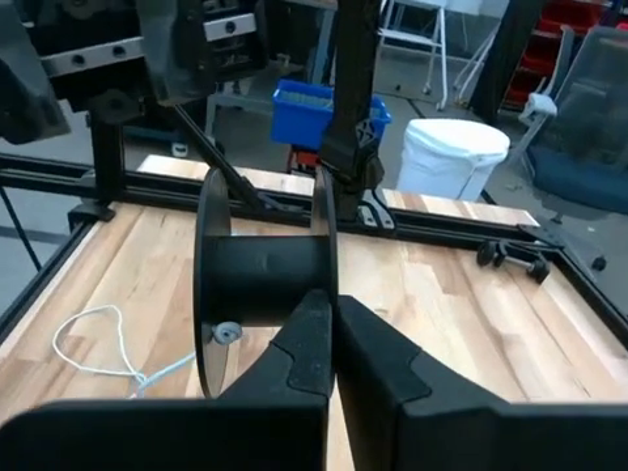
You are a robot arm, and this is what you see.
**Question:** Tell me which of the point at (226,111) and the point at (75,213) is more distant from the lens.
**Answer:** the point at (226,111)

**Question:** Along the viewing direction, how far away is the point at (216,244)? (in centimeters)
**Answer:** 12.1 cm

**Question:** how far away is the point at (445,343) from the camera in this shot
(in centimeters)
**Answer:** 50.8 cm

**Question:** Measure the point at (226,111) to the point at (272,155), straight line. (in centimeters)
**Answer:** 75.8 cm

